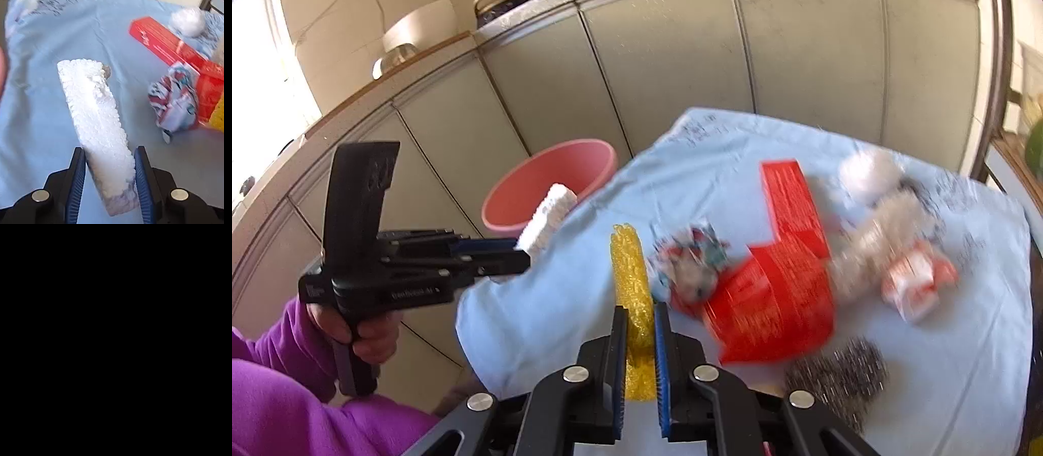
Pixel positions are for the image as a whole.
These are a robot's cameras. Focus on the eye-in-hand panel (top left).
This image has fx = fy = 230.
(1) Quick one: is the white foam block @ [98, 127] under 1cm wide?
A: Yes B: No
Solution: B
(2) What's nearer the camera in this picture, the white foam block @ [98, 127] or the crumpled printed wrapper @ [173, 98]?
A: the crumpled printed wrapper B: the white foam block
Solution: B
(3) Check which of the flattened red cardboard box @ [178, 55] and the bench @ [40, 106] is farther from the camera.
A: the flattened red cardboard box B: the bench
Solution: A
